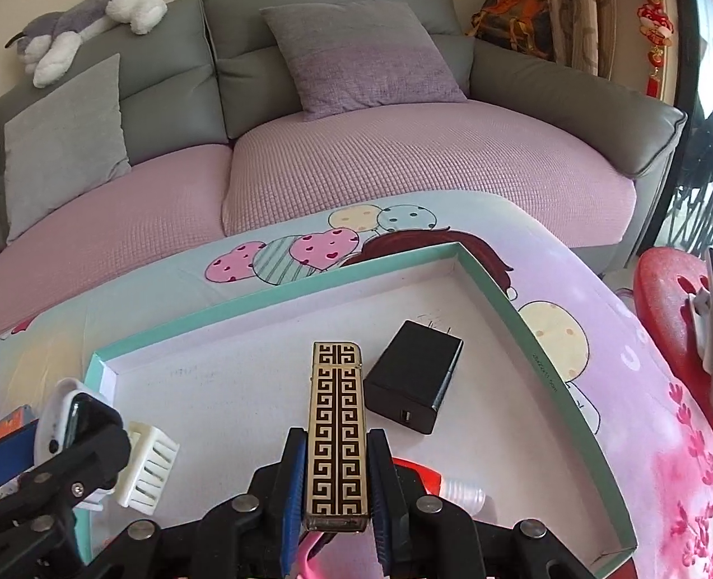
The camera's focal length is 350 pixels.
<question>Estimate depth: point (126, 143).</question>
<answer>66.8 centimeters</answer>
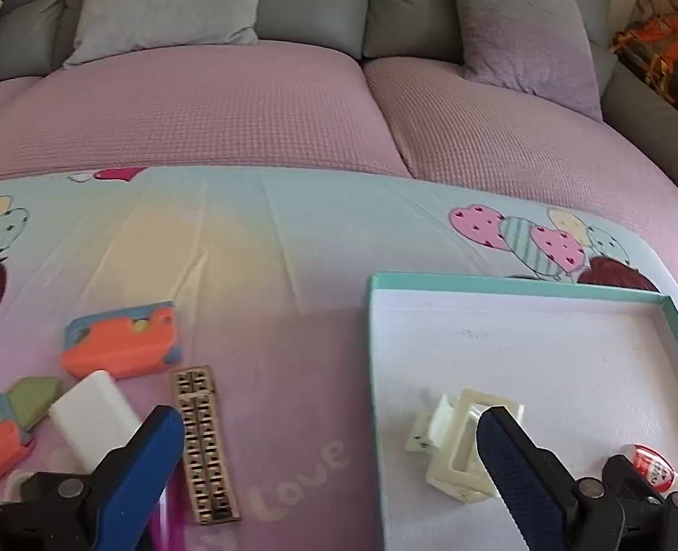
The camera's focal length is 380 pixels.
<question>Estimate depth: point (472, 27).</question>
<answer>61.9 centimeters</answer>
